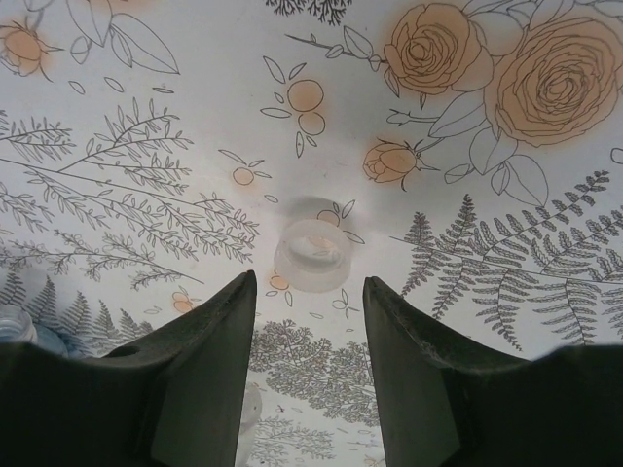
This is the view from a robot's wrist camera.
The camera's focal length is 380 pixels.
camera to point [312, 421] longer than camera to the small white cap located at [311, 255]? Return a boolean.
true
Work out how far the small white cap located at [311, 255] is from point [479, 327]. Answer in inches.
about 3.5 in
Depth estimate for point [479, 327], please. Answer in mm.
about 186 mm
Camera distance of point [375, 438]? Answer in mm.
about 263 mm
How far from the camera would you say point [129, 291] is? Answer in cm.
about 20.9 cm
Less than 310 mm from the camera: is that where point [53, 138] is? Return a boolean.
true
